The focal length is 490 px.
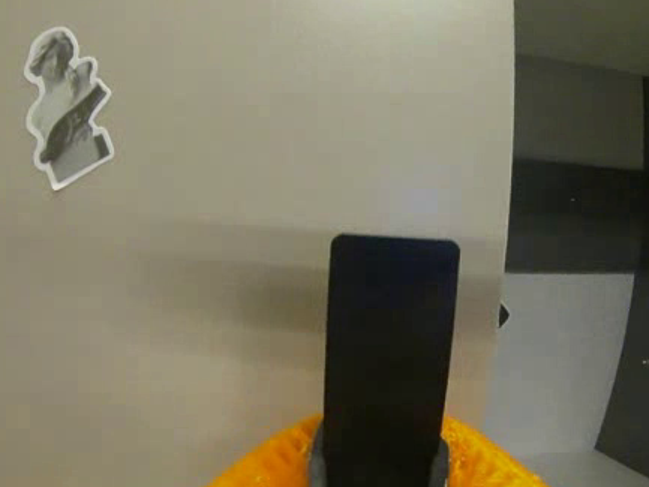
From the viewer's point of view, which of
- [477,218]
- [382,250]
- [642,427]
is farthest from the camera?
[642,427]

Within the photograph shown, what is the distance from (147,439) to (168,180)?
0.104m

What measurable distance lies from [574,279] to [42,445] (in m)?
0.455

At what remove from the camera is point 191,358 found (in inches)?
5.81

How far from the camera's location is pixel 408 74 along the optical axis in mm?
132

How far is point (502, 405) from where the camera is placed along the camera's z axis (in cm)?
45.0

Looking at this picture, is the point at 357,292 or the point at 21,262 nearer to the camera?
the point at 357,292

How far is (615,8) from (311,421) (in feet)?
1.123

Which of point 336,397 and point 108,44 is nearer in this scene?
point 336,397

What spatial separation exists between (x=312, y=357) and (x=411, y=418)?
0.154 feet

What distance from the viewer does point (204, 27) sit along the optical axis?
0.134m

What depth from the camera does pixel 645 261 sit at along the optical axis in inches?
15.79

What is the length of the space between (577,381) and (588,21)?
40.0 centimetres

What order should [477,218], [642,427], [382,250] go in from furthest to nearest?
1. [642,427]
2. [477,218]
3. [382,250]

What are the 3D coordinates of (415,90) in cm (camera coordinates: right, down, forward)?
(2.6, -5.1, 13.3)

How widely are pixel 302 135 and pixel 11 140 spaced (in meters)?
0.108

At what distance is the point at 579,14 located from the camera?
27.6 cm

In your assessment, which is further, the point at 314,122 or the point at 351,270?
the point at 314,122

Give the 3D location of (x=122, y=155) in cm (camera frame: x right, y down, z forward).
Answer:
(-6.5, -3.0, 14.1)

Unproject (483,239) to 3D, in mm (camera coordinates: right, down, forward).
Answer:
(47, -1, 137)

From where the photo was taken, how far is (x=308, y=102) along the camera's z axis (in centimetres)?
13.6

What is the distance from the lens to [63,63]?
0.138 m

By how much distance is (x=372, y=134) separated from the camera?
0.136 meters
